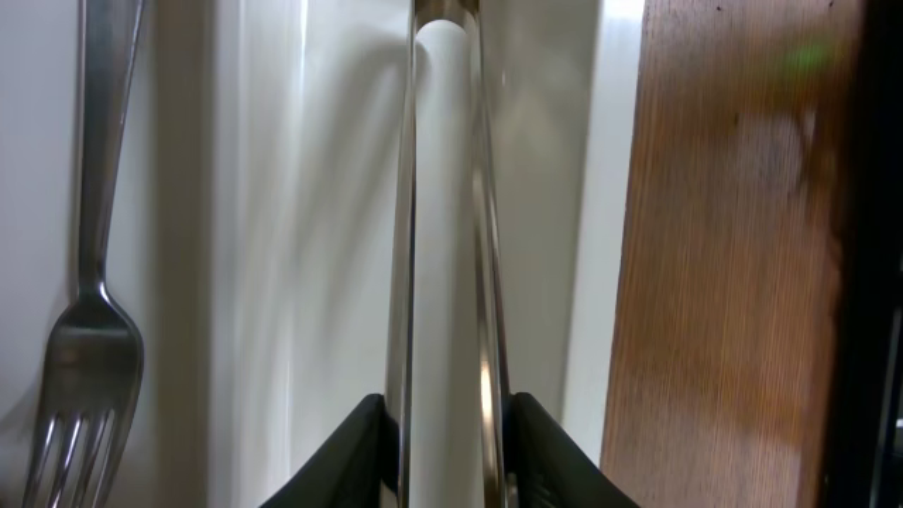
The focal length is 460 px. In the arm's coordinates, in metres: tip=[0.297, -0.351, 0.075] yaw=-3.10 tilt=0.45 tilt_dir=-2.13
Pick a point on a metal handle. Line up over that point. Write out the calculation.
Metal handle: at (107, 40)
Going straight down, the gripper lands at: (394, 327)
Offset right in the image ≈ -0.087 m
Offset up in the image ≈ 0.094 m
Image right, in the arm's axes = (cos(yaw), sin(yaw)) = (cos(-3.10), sin(-3.10)) = (-0.999, -0.042)
Image up, in the arm's axes = (-sin(yaw), cos(yaw)) = (0.042, -0.999)
Move = offset right * image right + offset up * image up = -0.087 * (-0.999, -0.042) + 0.094 * (0.042, -0.999) = (0.091, -0.090) m
Goal = tip + move = (0.297, -0.351) + (0.091, -0.090) = (0.388, -0.441) m
Length of the move = sqrt(0.091^2 + (-0.090)^2) = 0.128 m
Lined up to begin with (within 0.02 m)? 0.128 >= 0.02, so no
